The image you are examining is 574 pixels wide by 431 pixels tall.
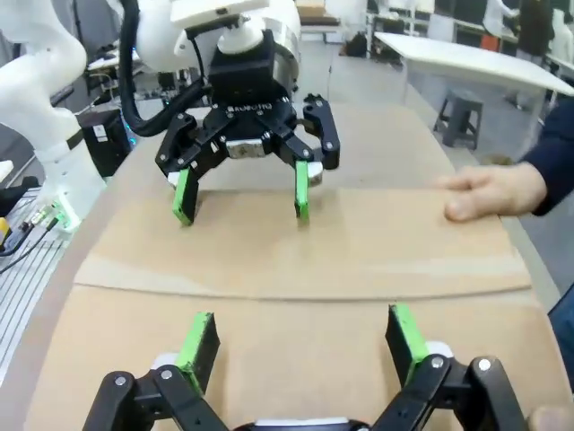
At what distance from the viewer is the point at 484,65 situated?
3.812 ft

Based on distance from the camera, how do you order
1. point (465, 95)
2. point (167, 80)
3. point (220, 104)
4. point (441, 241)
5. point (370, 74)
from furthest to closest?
point (370, 74) > point (465, 95) > point (167, 80) > point (220, 104) > point (441, 241)

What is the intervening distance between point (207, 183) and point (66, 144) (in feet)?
1.04

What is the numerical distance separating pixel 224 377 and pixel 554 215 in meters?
2.27

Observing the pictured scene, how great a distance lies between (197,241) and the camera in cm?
24.1

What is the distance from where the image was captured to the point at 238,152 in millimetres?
270

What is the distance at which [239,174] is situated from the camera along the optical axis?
1.626ft

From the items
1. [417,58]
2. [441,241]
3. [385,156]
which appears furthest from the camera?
[417,58]

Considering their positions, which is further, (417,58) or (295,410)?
(417,58)

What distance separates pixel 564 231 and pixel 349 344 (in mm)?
2131

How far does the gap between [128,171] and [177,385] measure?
0.52 m

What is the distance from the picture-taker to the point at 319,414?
14.5 centimetres

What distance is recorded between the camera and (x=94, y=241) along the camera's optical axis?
1.299 ft

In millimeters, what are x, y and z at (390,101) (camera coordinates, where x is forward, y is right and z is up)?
(2740, 944, 1119)

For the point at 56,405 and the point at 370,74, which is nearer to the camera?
the point at 56,405

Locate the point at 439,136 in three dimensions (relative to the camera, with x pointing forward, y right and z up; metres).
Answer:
(2.278, 1.175, 0.676)

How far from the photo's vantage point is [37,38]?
0.41 m

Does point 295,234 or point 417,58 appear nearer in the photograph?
point 295,234

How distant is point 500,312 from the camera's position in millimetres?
180

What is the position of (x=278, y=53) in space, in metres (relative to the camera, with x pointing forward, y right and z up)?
(0.266, -0.008, 0.153)

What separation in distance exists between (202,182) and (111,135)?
5.290 ft

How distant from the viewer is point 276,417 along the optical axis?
144mm

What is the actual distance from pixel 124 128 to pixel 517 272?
215.2cm
